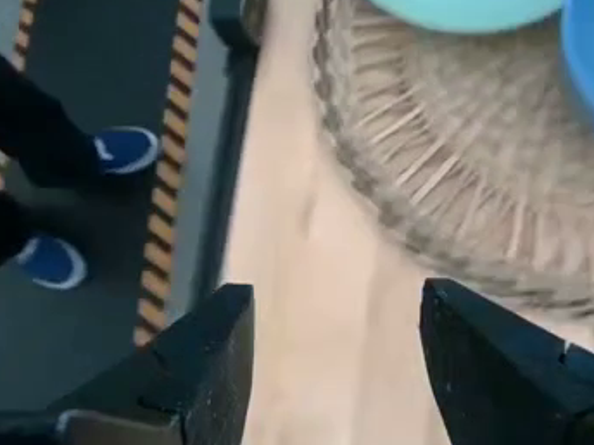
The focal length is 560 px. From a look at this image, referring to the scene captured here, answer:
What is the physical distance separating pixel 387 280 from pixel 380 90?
132 millimetres

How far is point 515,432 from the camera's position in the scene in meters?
0.075

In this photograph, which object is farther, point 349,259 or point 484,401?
point 349,259

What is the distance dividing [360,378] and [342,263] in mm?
75

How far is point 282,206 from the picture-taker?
0.391m

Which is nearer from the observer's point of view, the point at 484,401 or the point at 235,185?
the point at 484,401

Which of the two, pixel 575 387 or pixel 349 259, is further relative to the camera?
pixel 349 259

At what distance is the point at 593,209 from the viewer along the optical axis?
0.353 metres

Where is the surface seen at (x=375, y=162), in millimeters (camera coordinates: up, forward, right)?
(41, 382, 53)

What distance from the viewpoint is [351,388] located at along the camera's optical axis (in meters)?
0.364

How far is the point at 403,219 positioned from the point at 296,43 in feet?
0.502

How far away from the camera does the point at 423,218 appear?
14.61 inches

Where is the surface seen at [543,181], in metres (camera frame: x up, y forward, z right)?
(0.026, 0.361, 0.159)

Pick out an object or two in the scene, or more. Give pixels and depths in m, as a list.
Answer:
- placemat (522, 180): 0.363 m

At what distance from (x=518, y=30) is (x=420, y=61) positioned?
69 millimetres

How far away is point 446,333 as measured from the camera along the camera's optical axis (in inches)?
3.83

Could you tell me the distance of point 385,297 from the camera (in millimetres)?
370

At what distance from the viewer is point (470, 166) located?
0.371m
